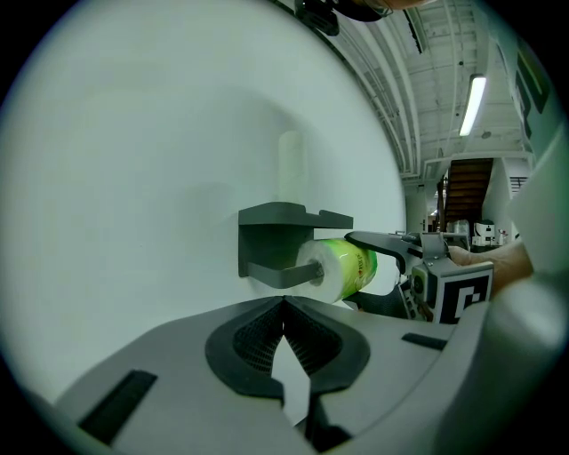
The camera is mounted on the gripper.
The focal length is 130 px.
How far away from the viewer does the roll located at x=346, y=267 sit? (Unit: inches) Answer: 5.8 inches
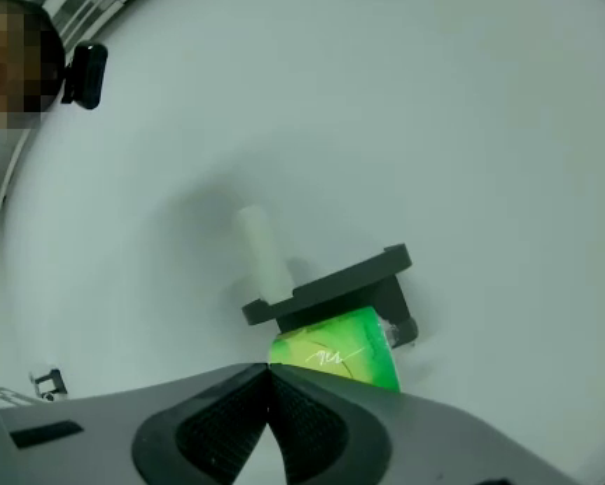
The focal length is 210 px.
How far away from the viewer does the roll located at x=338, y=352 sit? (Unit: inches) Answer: 6.0 inches
